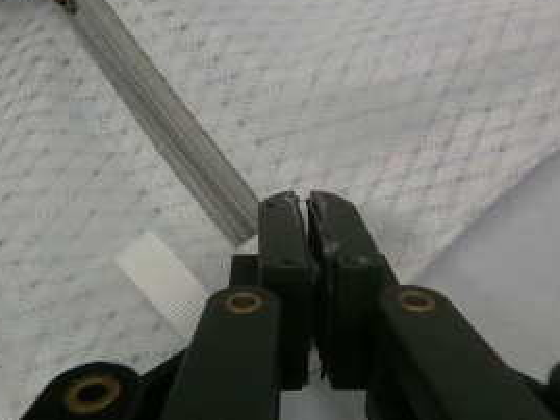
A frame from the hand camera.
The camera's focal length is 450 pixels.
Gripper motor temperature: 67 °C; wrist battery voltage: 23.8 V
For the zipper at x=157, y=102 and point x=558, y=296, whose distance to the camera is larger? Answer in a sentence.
Between the zipper at x=157, y=102 and point x=558, y=296, the greater distance from the camera belongs to the zipper at x=157, y=102.
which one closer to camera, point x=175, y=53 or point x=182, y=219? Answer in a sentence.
Comparing how far point x=175, y=53 and point x=182, y=219 are from the camera, the nearer is point x=182, y=219.
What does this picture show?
A black robotic gripper is positioned over white patterned mesh fabric with a grey zipper and a small white ribbed tab.
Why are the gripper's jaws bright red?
The gripper's jaws are black, not red.
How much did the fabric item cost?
Can't tell from the photo.
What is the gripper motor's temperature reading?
The gripper motor's temperature reading is 67 °C.
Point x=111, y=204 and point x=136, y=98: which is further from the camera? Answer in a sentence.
Between point x=111, y=204 and point x=136, y=98, the one lying at greater depth is point x=136, y=98.
